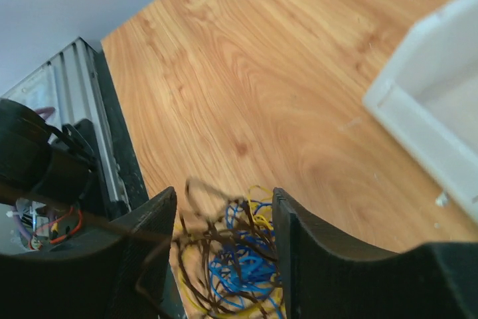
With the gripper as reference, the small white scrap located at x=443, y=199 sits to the right.
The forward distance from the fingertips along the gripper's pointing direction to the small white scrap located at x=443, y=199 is 31 mm.
